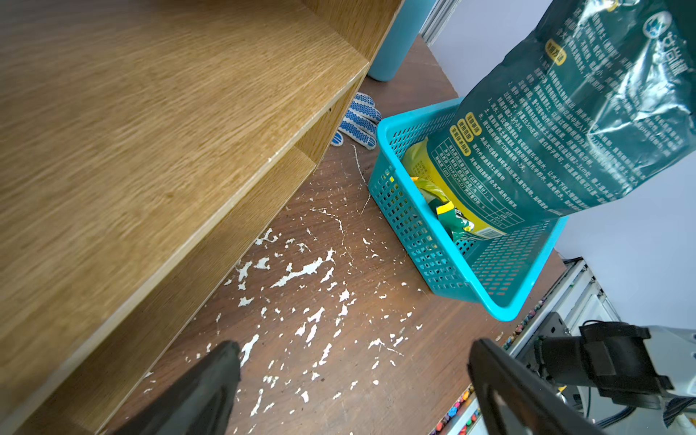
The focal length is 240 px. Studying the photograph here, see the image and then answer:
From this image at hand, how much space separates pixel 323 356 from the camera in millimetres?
269

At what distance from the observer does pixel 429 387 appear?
307 mm

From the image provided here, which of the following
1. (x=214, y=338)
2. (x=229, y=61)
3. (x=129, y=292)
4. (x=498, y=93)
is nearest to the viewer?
(x=129, y=292)

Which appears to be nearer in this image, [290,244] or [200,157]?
[200,157]

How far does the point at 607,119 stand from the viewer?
0.796 feet

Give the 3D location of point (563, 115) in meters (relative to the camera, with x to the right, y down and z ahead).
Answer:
(0.225, -0.098, 0.257)

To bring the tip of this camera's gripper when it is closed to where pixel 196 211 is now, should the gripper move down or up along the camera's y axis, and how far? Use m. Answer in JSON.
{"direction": "up", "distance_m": 0.052}

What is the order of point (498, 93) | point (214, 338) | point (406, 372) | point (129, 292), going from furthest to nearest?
point (406, 372)
point (498, 93)
point (214, 338)
point (129, 292)

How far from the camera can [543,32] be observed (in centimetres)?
24.6

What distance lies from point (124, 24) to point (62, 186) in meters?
0.094

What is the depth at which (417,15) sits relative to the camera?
0.420m

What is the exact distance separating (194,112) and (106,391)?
209 millimetres

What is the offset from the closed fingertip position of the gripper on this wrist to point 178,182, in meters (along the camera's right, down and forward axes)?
(-0.078, -0.064, 0.016)

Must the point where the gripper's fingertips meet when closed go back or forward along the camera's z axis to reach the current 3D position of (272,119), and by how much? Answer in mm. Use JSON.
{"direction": "forward", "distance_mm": 53}

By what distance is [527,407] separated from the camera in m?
0.064

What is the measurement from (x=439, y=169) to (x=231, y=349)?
1.045ft

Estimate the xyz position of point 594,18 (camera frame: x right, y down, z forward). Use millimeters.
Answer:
(221, -166, 219)

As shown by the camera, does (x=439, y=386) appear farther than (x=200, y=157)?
Yes

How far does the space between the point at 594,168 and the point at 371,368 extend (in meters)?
0.319

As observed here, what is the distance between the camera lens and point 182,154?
4.61 inches

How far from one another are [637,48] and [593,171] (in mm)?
106

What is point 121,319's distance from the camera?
0.297ft

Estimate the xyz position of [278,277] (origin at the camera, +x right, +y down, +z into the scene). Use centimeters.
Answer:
(-8.2, 6.7, 28.1)

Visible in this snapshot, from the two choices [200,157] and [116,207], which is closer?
[116,207]

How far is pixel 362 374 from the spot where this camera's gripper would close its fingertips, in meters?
0.220

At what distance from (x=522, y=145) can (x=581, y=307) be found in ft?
1.506

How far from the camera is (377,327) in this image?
308mm
